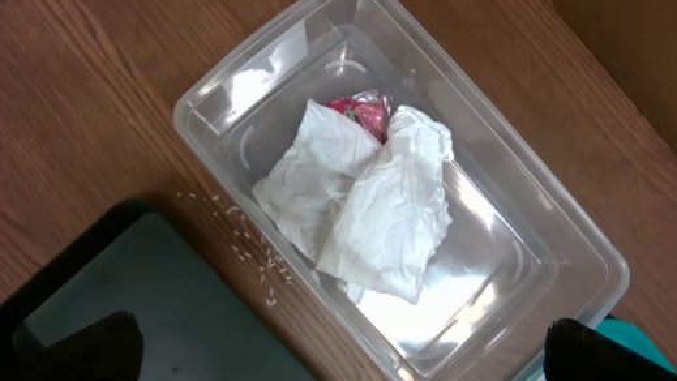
Give me the range from the camera to the spot at (307,359). In cm, please. Number only. Answer: 38.6
Less than 70cm between the lens and the spot at (592,247)? Answer: yes
Judge whether the spot at (243,189) lies more than 20cm away from the camera. Answer: yes
distance camera the spot at (52,107)
In cm, please. Number only. Answer: 39.3
